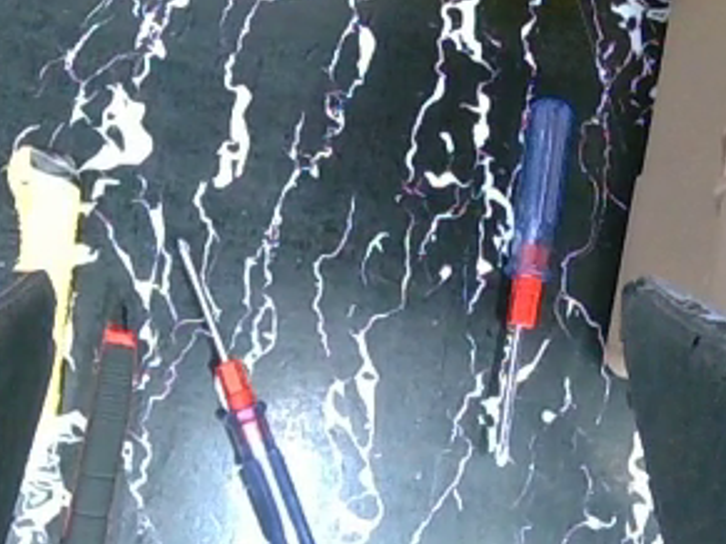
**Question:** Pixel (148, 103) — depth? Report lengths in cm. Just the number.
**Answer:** 46.7

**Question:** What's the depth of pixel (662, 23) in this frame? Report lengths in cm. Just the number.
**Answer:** 54.6

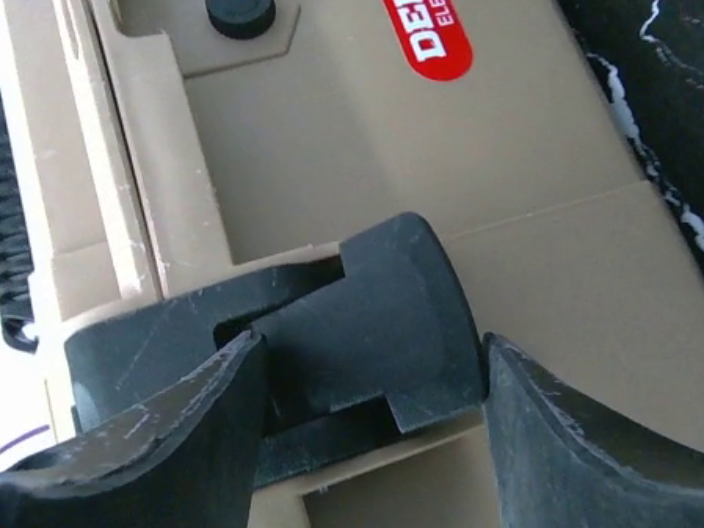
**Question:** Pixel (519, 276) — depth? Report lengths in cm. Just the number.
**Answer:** 19.4

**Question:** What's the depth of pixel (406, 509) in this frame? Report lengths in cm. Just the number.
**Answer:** 16.0

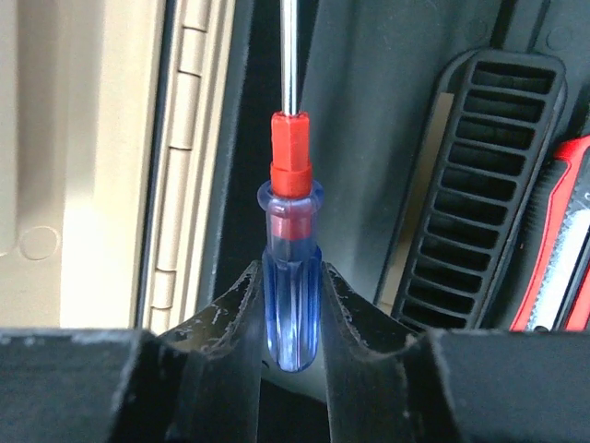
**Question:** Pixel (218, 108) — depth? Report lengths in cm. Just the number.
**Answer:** 15.0

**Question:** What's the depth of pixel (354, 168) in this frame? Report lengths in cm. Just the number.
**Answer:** 17.6

